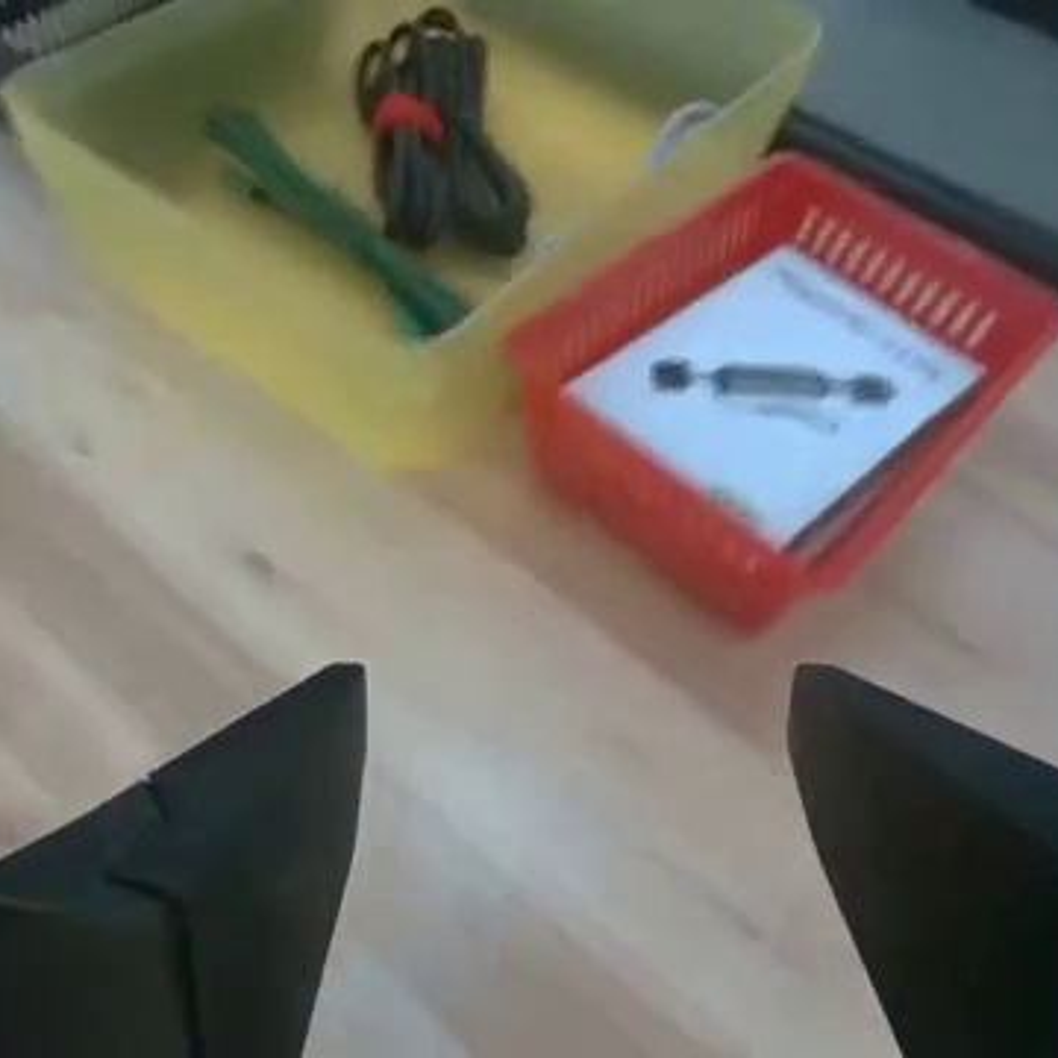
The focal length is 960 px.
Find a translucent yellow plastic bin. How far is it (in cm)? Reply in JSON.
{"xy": [601, 63], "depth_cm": 43.8}
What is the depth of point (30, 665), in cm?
26.8
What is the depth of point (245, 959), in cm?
7.0
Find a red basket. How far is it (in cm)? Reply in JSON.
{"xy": [980, 307], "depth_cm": 31.6}
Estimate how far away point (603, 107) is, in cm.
44.1
